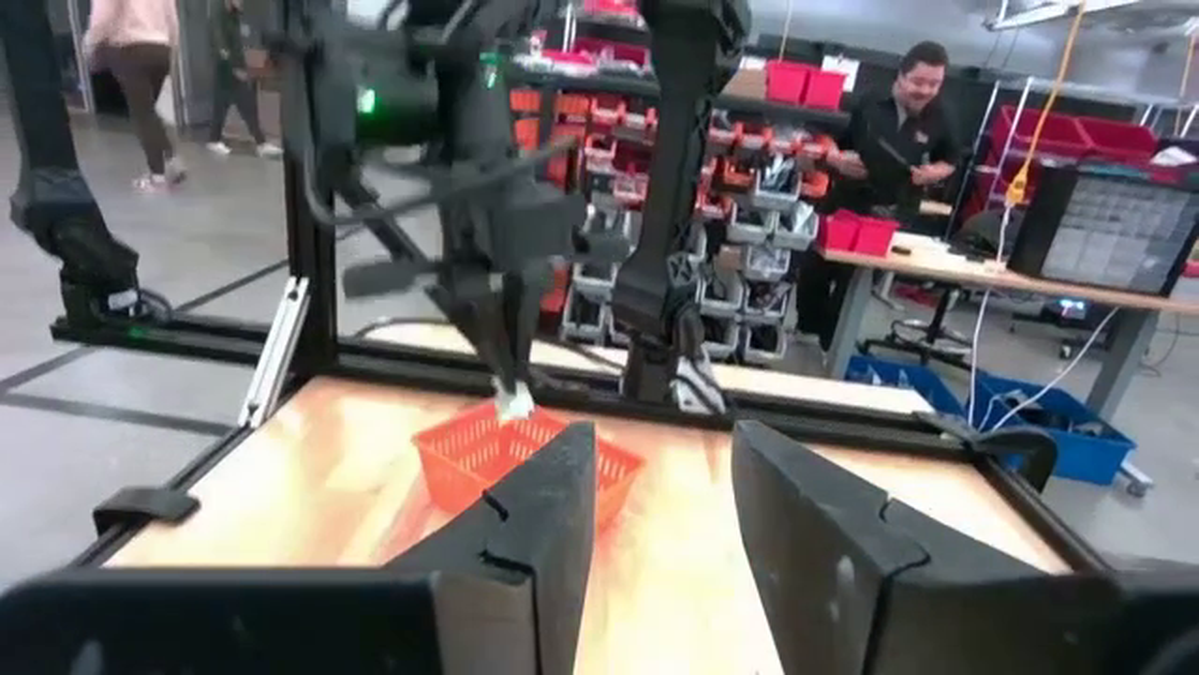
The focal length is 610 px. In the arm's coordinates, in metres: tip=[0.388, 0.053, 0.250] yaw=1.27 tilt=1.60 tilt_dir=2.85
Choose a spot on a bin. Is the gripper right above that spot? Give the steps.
Bin: at (491, 460)
Going straight down, the gripper lands: below the picture
Offset right in the picture ≈ -0.082 m
Offset up in the picture ≈ 0.369 m
Picture right, in the arm's axes = (cos(yaw), sin(yaw)) = (cos(1.27), sin(1.27)) = (0.296, 0.955)
Picture up, in the arm's axes = (-sin(yaw), cos(yaw)) = (-0.955, 0.296)
Move = offset right × picture right + offset up × picture up = -0.082 × (0.296, 0.955) + 0.369 × (-0.955, 0.296) = (-0.377, 0.031) m
New position = tip + move = (0.388, 0.053) + (-0.377, 0.031) = (0.011, 0.084) m
Length of the move = √((-0.377)² + 0.031²) = 0.378 m
Lined up (within 0.02 m)? 0.378 ≥ 0.02, so no
